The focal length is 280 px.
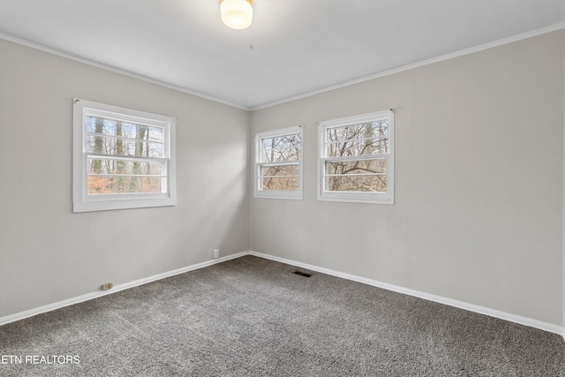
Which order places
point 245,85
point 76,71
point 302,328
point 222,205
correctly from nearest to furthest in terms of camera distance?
1. point 302,328
2. point 76,71
3. point 245,85
4. point 222,205

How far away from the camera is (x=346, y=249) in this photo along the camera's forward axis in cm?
365

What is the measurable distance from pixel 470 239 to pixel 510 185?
0.62 metres

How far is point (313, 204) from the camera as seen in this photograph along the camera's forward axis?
400 centimetres

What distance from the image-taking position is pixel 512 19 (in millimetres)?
2242

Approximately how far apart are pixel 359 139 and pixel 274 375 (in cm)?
277

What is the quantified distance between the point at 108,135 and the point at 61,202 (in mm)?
861

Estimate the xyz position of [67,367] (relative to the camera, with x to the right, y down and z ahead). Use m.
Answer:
(-1.47, 1.22, 1.90)

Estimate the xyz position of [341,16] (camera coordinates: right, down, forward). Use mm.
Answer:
(465, -1363, 2201)

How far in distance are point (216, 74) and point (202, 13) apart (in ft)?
4.00

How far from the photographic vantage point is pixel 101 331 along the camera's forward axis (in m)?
2.35

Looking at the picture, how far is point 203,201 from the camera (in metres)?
4.13

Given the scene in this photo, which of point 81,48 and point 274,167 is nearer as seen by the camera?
point 81,48

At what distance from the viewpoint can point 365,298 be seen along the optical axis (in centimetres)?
302

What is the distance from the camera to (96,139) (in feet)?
10.1

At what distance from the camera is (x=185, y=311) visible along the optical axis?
2.73 m

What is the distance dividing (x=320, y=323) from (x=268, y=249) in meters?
2.14

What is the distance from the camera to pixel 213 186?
425 centimetres

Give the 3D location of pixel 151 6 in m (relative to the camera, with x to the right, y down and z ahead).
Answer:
(-0.98, -1.35, 2.07)

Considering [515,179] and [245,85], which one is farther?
[245,85]

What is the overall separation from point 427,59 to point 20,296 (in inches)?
182

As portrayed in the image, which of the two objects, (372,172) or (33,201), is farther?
(372,172)

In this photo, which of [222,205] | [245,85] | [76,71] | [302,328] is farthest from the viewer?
[222,205]
